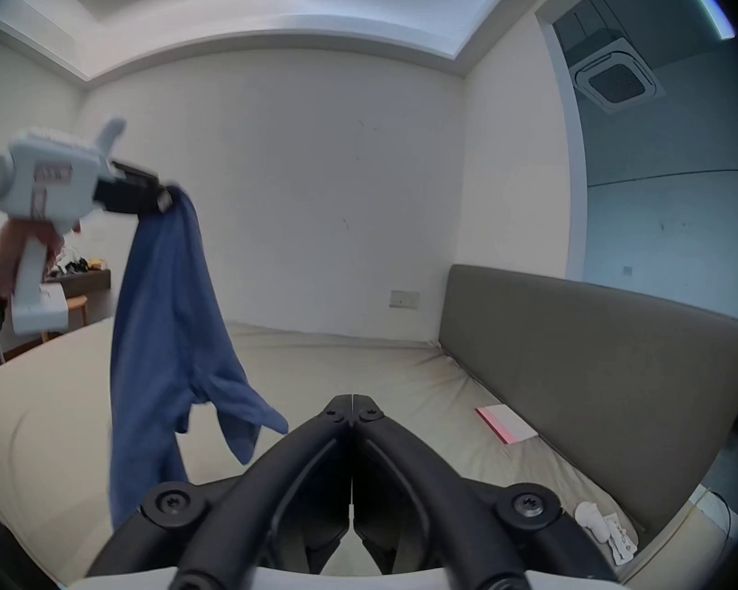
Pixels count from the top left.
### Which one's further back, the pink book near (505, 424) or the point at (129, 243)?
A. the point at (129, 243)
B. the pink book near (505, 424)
A

